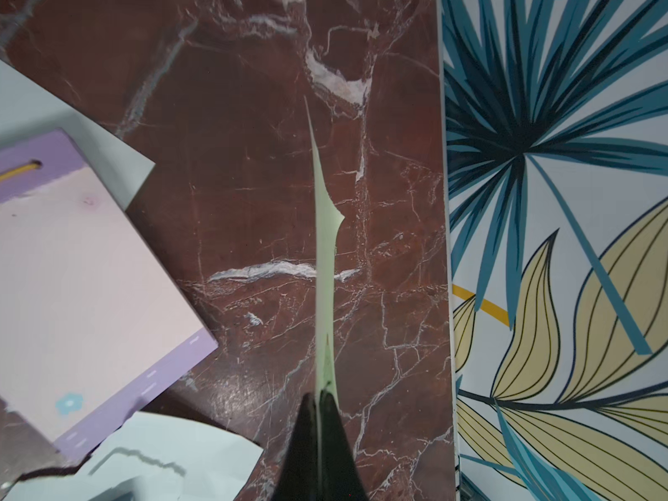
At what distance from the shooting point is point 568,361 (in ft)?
1.022

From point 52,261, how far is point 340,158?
0.202 m

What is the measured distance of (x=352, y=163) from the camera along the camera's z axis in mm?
252

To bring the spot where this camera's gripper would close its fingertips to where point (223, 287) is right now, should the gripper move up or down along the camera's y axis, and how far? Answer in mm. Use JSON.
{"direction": "up", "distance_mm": 25}

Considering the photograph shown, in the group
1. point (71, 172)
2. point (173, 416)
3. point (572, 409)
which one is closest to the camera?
point (71, 172)

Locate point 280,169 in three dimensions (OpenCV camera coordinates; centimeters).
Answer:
(-4.3, -5.9, 21.6)

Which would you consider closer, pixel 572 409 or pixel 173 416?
pixel 173 416

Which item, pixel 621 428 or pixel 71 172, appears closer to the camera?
pixel 71 172

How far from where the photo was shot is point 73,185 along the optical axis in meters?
0.137

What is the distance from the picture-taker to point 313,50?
224mm

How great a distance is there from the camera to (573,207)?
0.286 meters

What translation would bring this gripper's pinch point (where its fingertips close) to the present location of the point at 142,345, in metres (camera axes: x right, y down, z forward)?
(-0.109, 0.003, 0.065)

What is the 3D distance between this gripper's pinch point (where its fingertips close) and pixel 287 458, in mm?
28

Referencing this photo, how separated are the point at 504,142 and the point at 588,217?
0.356 feet

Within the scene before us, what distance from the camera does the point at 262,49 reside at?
0.202 metres

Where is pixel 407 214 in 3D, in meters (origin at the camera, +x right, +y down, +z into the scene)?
(0.074, -0.035, 0.293)

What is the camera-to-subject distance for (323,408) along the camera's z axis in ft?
0.280

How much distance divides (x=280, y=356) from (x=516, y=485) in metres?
0.379

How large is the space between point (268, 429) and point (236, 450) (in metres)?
0.027

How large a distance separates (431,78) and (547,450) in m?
0.410

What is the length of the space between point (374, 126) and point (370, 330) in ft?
0.591

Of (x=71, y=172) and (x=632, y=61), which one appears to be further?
(x=632, y=61)

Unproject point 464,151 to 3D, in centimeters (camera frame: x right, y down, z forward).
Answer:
(16.5, -11.9, 37.2)

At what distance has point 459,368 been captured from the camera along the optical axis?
43.4 cm

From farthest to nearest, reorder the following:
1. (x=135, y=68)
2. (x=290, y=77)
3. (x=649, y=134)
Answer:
(x=649, y=134), (x=290, y=77), (x=135, y=68)

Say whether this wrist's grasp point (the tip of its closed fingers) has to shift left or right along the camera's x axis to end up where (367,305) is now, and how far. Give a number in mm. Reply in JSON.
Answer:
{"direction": "right", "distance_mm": 37}

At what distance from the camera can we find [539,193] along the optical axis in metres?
0.308
